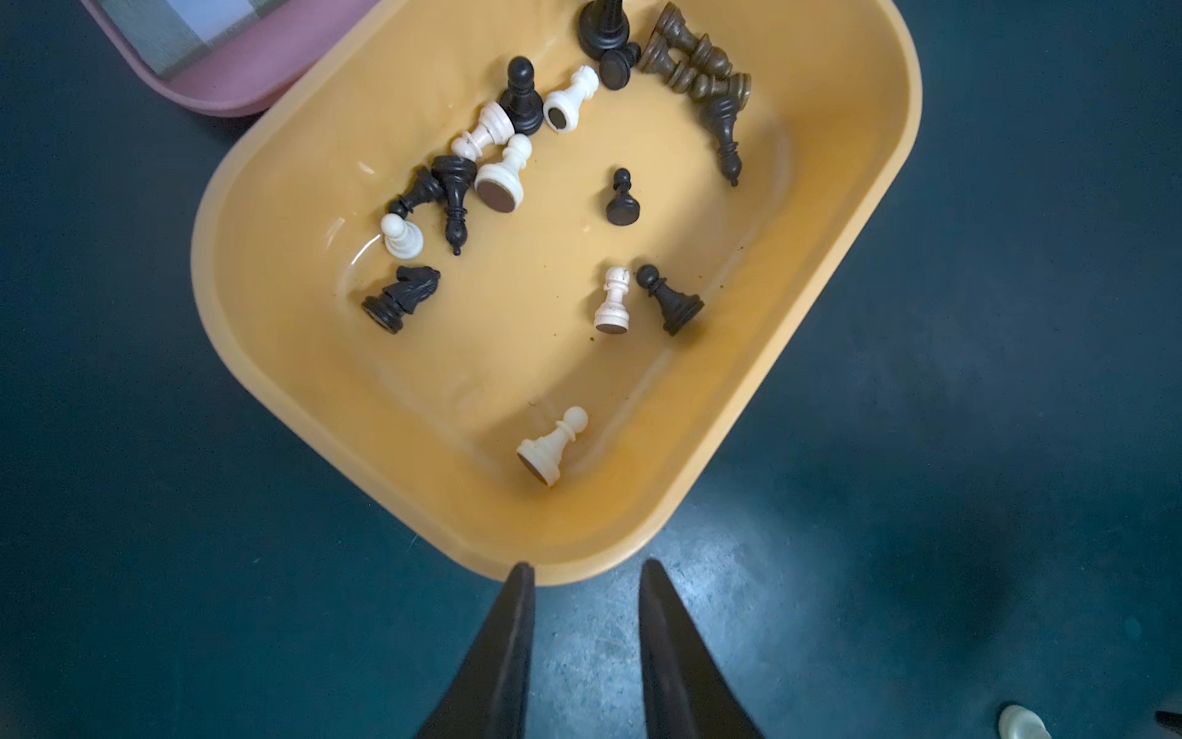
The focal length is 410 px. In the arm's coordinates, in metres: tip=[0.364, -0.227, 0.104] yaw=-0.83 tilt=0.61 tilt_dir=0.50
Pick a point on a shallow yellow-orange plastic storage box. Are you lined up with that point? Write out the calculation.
Shallow yellow-orange plastic storage box: at (420, 406)
Spot straight below the gripper: (570, 551)
Gap right in the image ≈ -0.057 m
Gap up in the image ≈ 0.041 m
Image right, in the arm's axes = (cos(yaw), sin(yaw)) = (cos(-0.83), sin(-0.83)) = (0.675, -0.738)
Image up, in the arm's axes = (-sin(yaw), cos(yaw)) = (0.738, 0.675)
Move = gap right × image right + gap up × image up = -0.057 × (0.675, -0.738) + 0.041 × (0.738, 0.675) = (-0.008, 0.070) m
New position = tip + move = (0.364, -0.227) + (-0.008, 0.070) = (0.356, -0.157) m
Distance to move = √((-0.008)² + 0.070²) = 0.070 m
Lined up (within 0.02 m)? 0.070 ≥ 0.02, so no
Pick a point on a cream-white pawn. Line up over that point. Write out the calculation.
Cream-white pawn: at (498, 180)
Spot straight below the gripper: (570, 551)
Gap right in the image ≈ -0.025 m
Gap up in the image ≈ 0.128 m
Image right, in the arm's axes = (cos(yaw), sin(yaw)) = (cos(-0.83), sin(-0.83)) = (0.675, -0.738)
Image up, in the arm's axes = (-sin(yaw), cos(yaw)) = (0.738, 0.675)
Move = gap right × image right + gap up × image up = -0.025 × (0.675, -0.738) + 0.128 × (0.738, 0.675) = (0.078, 0.105) m
New position = tip + move = (0.364, -0.227) + (0.078, 0.105) = (0.442, -0.122) m
Distance to move = √(0.078² + 0.105²) = 0.131 m
Lined up to begin with (within 0.02 m)? 0.131 ≥ 0.02, so no
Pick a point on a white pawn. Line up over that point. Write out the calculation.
White pawn: at (539, 452)
Spot straight below the gripper: (570, 551)
Gap right in the image ≈ -0.007 m
Gap up in the image ≈ 0.024 m
Image right, in the arm's axes = (cos(yaw), sin(yaw)) = (cos(-0.83), sin(-0.83)) = (0.675, -0.738)
Image up, in the arm's axes = (-sin(yaw), cos(yaw)) = (0.738, 0.675)
Move = gap right × image right + gap up × image up = -0.007 × (0.675, -0.738) + 0.024 × (0.738, 0.675) = (0.013, 0.021) m
New position = tip + move = (0.364, -0.227) + (0.013, 0.021) = (0.377, -0.206) m
Distance to move = √(0.013² + 0.021²) = 0.025 m
Lined up to begin with (within 0.02 m)? 0.025 ≥ 0.02, so no
